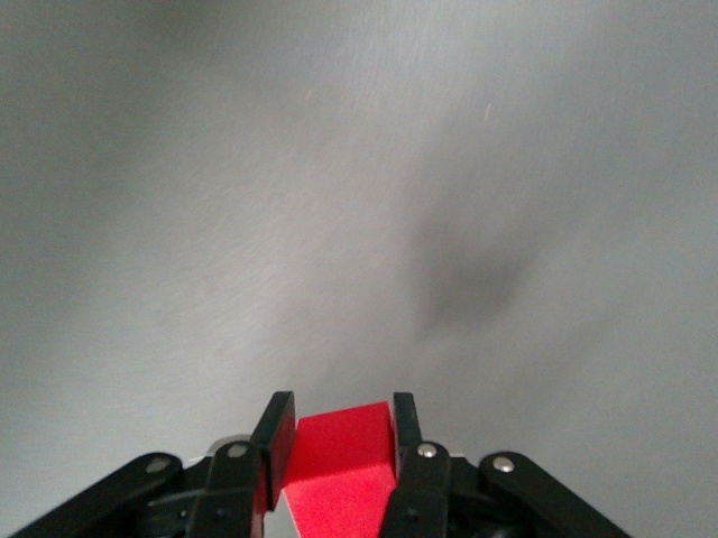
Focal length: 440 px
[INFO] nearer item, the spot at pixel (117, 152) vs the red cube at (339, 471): The red cube at (339, 471).
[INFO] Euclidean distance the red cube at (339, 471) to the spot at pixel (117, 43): 8.8 inches.
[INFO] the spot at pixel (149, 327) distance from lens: 9.9 inches.
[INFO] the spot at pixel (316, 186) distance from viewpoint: 8.9 inches.
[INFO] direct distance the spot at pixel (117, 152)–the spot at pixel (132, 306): 3.4 inches.
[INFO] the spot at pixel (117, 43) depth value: 8.4 inches.
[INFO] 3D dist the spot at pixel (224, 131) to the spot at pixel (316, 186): 2.1 inches.
